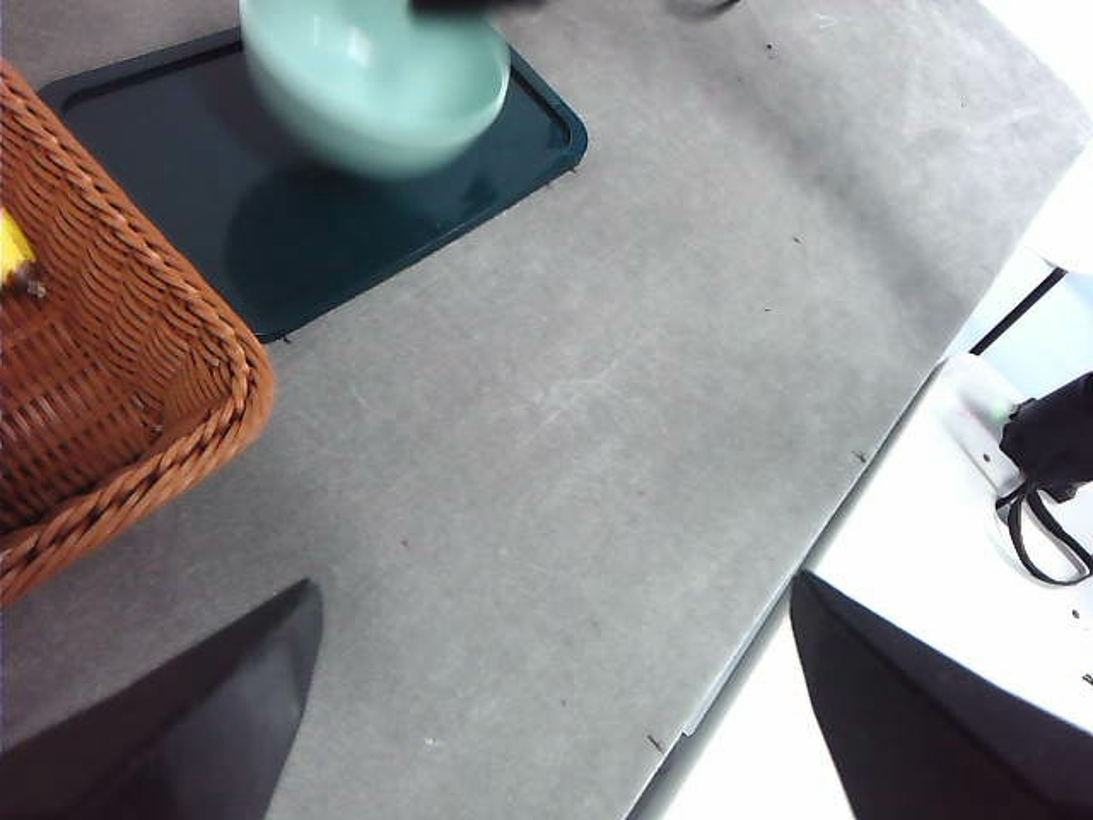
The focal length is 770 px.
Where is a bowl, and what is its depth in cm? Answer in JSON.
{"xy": [374, 76], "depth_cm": 41.7}
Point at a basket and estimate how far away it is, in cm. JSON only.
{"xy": [103, 376], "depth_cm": 31.6}
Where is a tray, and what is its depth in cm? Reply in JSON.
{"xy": [342, 224], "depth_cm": 39.9}
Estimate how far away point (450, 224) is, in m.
0.425
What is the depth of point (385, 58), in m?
0.413
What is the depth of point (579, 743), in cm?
33.3
